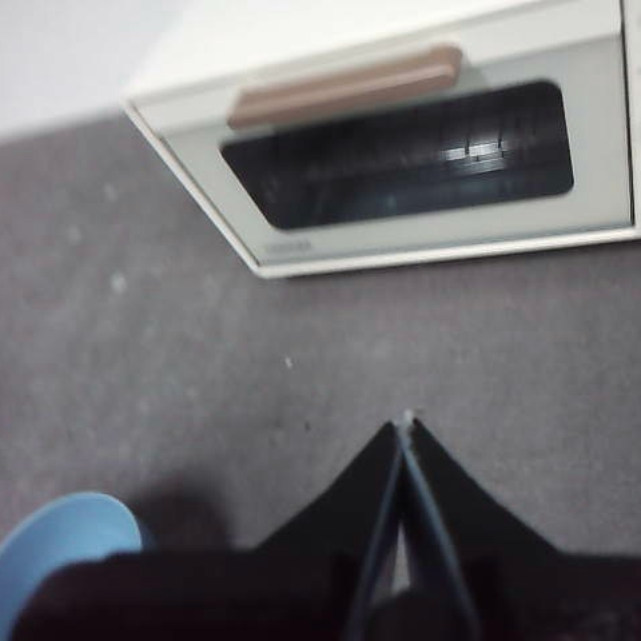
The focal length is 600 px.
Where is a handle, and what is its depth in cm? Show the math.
Position in the image: (413, 76)
Opposite edges: (228, 116), (460, 63)
Span in pixels = √((460 − 228)² + (116 − 63)²) = 238 px
Physical span ≈ 13.0 cm
Distance from the camera = focal length × physical span ÷ span in pixels = 600 × 13.0 ÷ 238 = 32.8 cm
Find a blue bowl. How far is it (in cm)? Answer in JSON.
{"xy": [86, 526], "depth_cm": 38.6}
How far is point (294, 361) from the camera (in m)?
0.463
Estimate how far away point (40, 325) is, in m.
0.580
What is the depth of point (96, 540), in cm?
38.6
